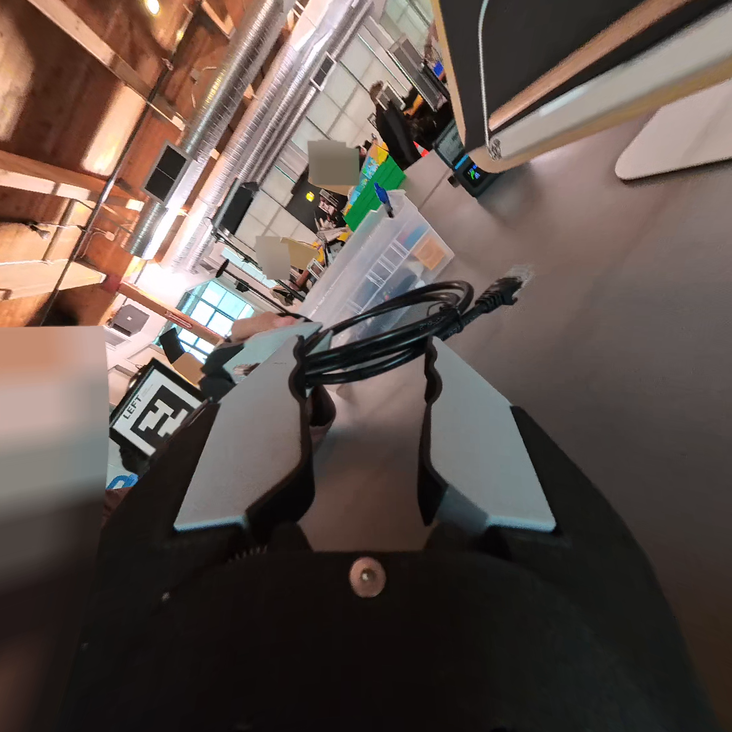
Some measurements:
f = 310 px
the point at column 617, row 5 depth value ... 0.12 m
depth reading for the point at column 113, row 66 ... 2.71 m
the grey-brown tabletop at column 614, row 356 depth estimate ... 0.16 m
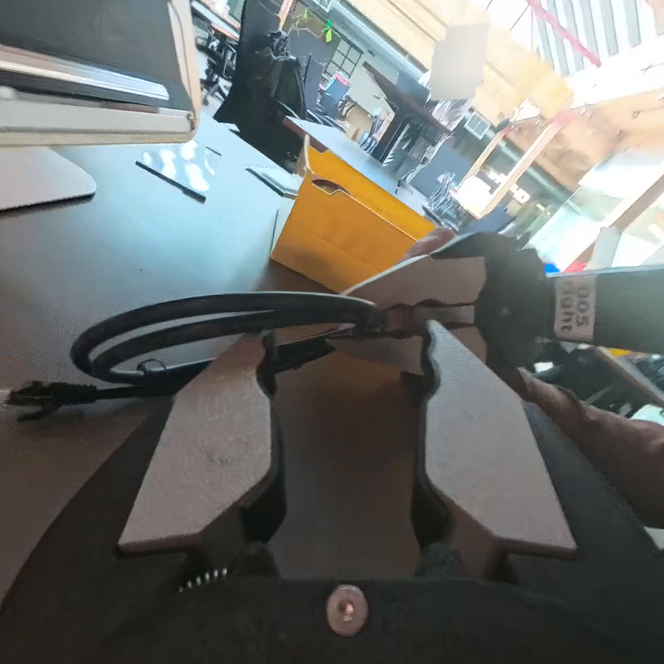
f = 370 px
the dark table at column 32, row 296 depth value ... 0.21 m
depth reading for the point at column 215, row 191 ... 0.47 m
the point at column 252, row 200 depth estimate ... 0.52 m
